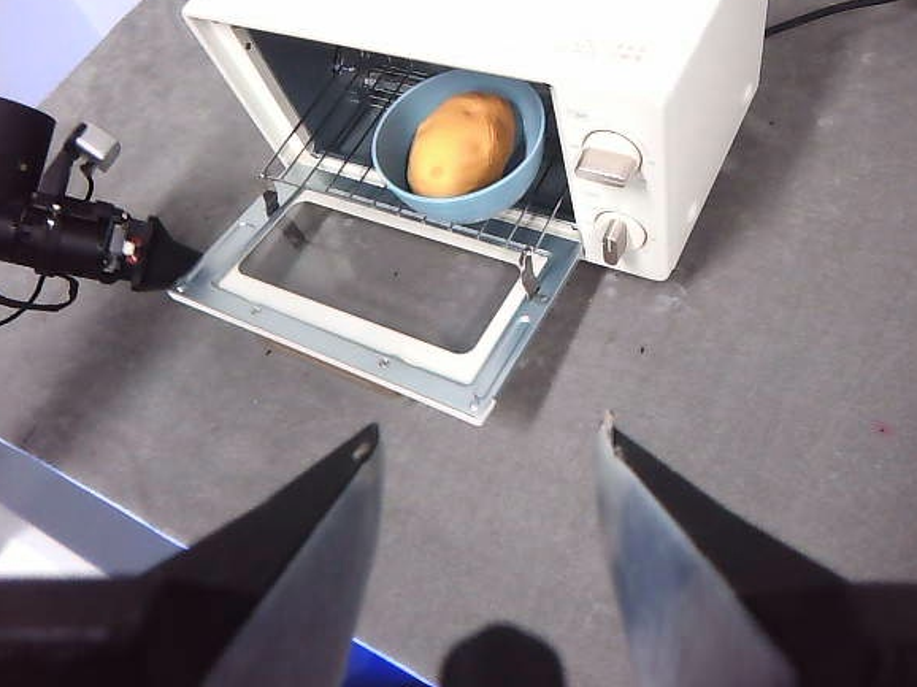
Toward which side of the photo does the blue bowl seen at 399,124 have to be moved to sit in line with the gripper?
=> Right.
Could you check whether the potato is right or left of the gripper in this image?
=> Left.
